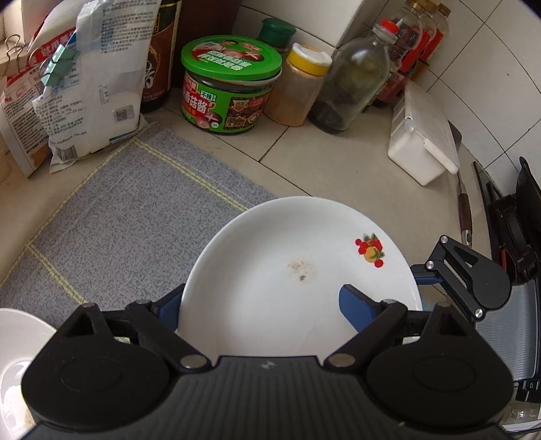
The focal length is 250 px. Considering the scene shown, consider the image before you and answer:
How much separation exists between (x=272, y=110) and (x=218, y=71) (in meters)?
0.111

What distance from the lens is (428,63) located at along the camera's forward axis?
41.1cm

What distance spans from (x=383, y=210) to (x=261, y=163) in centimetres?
15.8

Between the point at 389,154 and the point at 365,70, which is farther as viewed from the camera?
the point at 389,154

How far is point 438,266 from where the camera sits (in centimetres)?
17.2

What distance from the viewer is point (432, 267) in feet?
0.573

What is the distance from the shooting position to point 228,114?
8.98 inches

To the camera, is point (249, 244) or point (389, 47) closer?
point (249, 244)

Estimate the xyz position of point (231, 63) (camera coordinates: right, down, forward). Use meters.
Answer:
(-0.034, -0.150, 0.195)

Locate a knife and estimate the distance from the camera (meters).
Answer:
(465,210), 0.348 meters

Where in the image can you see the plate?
(297, 277)

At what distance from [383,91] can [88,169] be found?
0.459 m

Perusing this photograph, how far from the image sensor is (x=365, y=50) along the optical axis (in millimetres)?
214

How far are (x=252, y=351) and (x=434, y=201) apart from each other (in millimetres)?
370

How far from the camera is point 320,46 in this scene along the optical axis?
250 millimetres

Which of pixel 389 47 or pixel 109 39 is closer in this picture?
pixel 109 39

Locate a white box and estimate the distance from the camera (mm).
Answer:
(422, 135), 279 mm

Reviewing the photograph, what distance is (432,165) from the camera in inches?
11.99

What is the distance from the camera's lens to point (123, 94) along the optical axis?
0.171m

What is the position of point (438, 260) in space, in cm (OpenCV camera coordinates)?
(14.4, 2.8, 17.6)
